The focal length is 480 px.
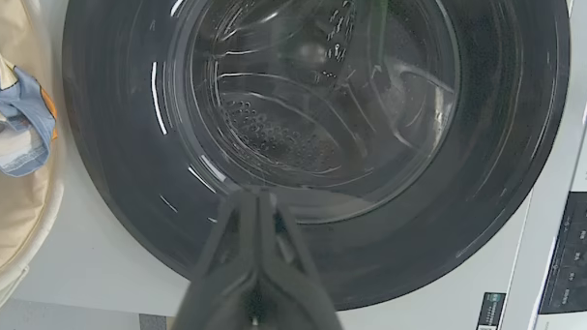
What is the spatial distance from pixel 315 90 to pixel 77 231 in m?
0.334

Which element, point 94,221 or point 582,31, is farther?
point 94,221

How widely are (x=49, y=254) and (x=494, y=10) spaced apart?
1.869ft

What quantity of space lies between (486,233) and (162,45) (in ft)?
1.250

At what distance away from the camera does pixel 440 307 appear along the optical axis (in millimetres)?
563

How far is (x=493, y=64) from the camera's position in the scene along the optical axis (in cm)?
45.0

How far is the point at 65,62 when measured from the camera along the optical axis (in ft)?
1.511

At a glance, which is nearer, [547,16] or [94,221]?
[547,16]

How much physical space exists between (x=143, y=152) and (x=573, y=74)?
436 mm

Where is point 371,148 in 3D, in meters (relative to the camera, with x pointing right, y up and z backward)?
(0.082, 0.017, -0.517)

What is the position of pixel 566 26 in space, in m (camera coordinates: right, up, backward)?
(0.235, 0.120, -0.415)

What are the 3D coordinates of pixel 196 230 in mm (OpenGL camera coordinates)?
(-107, -72, -515)

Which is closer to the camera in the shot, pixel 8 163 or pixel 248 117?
pixel 8 163

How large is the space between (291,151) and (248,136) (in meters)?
0.052

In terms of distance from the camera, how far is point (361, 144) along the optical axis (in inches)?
20.47

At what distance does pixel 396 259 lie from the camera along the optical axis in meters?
0.518

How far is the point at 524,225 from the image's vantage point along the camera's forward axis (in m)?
0.516

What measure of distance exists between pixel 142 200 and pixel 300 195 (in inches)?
6.75

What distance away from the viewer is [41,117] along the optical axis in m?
0.447

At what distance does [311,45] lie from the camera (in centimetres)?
50.3

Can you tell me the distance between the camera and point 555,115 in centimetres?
44.1
